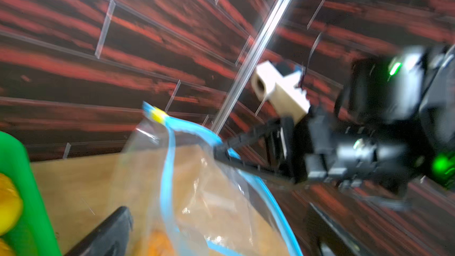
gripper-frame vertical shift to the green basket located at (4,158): down: 0.106 m
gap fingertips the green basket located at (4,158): 0.395 m
